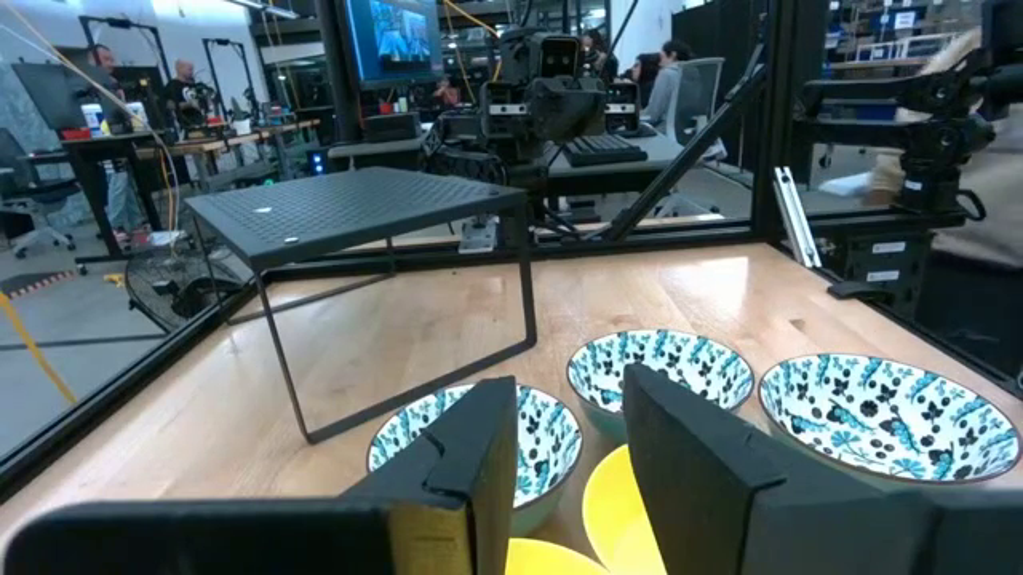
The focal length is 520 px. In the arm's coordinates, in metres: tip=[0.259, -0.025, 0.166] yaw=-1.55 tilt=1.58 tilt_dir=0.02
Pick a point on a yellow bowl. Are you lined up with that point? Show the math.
Yellow bowl: pixel (619, 532)
Spot straight below the gripper: below the picture
Offset right in the picture: about 0.034 m
Offset up in the picture: about 0.121 m
Picture right, in the arm's axes = (cos(yaw), sin(yaw)) = (cos(-1.55), sin(-1.55)) = (0.021, -1.000)
Picture up, in the arm's axes = (-sin(yaw), cos(yaw)) = (1.000, 0.021)
Move = offset right * picture right + offset up * picture up = 0.034 * (0.021, -1.000) + 0.121 * (1.000, 0.021) = (0.122, -0.031) m
New position = tip + move = (0.259, -0.025) + (0.122, -0.031) = (0.381, -0.056) m
Length of the move = sqrt(0.122^2 + (-0.031)^2) = 0.126 m
Lined up (within 0.02 m)? 0.126 >= 0.02, so no
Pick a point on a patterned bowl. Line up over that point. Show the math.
Patterned bowl: pixel (875, 412)
Spot straight below the gripper: below the picture
Offset right in the picture: about 0.215 m
Offset up in the picture: about 0.196 m
Picture right, in the arm's axes = (cos(yaw), sin(yaw)) = (cos(-1.55), sin(-1.55)) = (0.021, -1.000)
Picture up, in the arm's axes = (-sin(yaw), cos(yaw)) = (1.000, 0.021)
Move = offset right * picture right + offset up * picture up = 0.215 * (0.021, -1.000) + 0.196 * (1.000, 0.021) = (0.201, -0.211) m
New position = tip + move = (0.259, -0.025) + (0.201, -0.211) = (0.460, -0.236) m
Length of the move = sqrt(0.201^2 + (-0.211)^2) = 0.291 m
Lined up before the move (within 0.02 m)? 0.291 >= 0.02, so no
